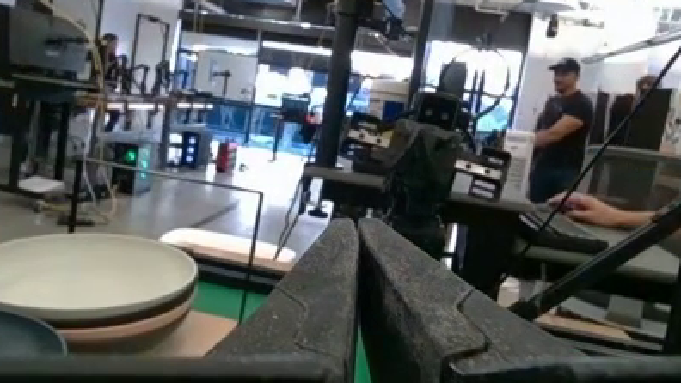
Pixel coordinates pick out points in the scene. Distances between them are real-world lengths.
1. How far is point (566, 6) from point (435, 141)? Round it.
I get 16 feet.
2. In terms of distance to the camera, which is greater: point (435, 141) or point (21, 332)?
Point (435, 141).
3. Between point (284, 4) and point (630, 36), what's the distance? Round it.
~10 feet
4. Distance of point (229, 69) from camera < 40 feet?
yes
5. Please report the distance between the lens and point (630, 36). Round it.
The depth is 16 feet.
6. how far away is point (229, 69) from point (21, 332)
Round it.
16 feet
